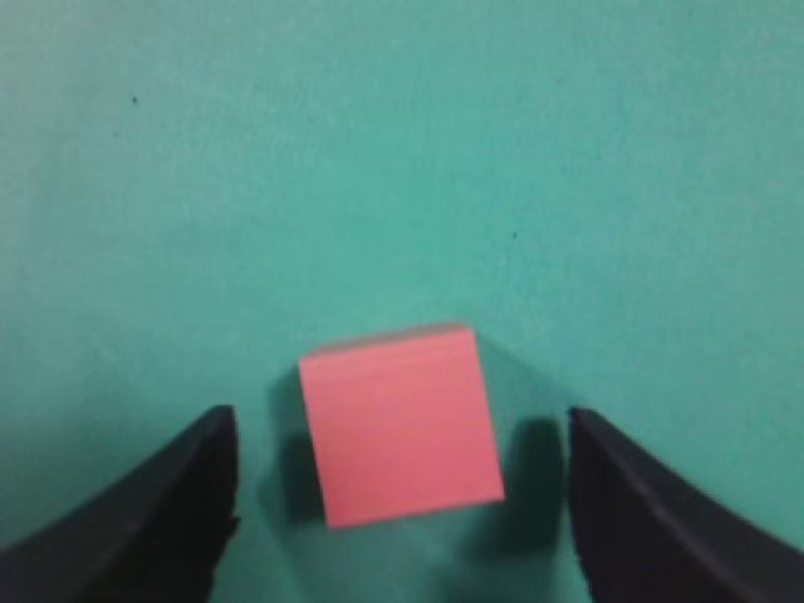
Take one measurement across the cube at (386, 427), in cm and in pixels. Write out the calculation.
Actual size ≈ 3.2 cm
Endpoints: (312, 441), (489, 410)
Size in the image = √((489 - 312)² + (441 - 410)²) = 180 px
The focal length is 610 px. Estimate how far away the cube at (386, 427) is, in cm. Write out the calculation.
Depth = focal length · actual size / size in the image = 610 · 3.2 / 180 = 10.8 cm
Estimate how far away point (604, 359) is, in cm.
13.7
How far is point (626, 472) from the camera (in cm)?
9.3
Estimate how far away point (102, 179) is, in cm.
13.7
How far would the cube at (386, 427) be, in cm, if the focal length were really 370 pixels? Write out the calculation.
Depth = focal length · actual size / size in the image = 370 · 3.2 / 180 = 6.6 cm
